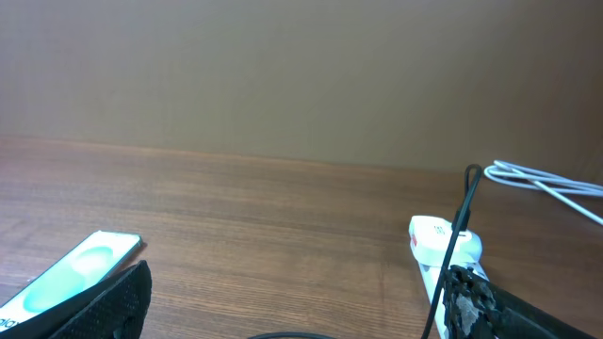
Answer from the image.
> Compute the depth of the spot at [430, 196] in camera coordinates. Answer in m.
The spot at [430, 196] lies at roughly 0.53 m from the camera.
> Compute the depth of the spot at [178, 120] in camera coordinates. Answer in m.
The spot at [178, 120] lies at roughly 0.64 m from the camera.
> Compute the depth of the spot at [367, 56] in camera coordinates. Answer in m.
The spot at [367, 56] lies at roughly 0.54 m from the camera.
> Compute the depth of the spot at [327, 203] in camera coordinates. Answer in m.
The spot at [327, 203] lies at roughly 0.49 m from the camera.
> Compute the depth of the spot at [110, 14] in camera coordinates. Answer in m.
The spot at [110, 14] lies at roughly 0.56 m from the camera.
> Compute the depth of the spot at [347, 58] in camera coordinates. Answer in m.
The spot at [347, 58] lies at roughly 0.55 m from the camera.
